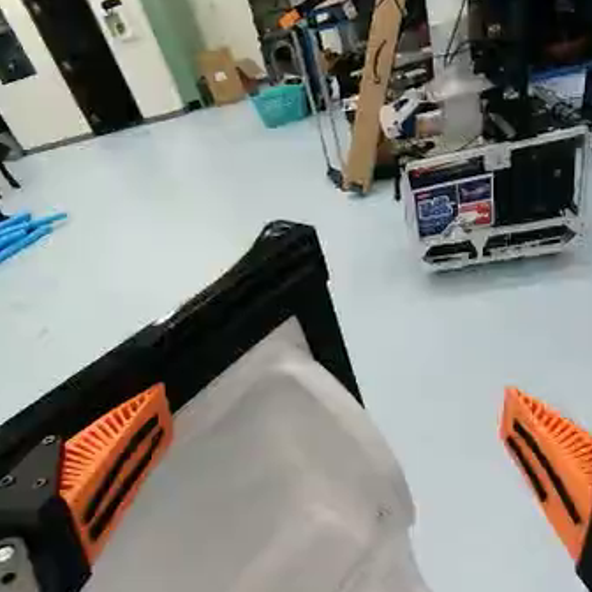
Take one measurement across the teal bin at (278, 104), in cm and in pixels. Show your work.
Physical span ~ 49.8 cm
Edge pixels: (258, 111), (305, 97)
Span in the image = sqrt((305 - 258)**2 + (111 - 97)**2) = 49 px
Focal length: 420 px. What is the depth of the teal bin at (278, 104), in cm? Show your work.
Distance = focal length * physical span / span in the image = 420 * 49.8 / 49 = 426.9 cm
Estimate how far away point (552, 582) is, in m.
0.752
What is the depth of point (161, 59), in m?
6.211
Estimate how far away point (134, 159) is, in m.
4.742
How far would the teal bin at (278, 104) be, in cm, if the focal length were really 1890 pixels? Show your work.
Distance = focal length * physical span / span in the image = 1890 * 49.8 / 49 = 1920.9 cm
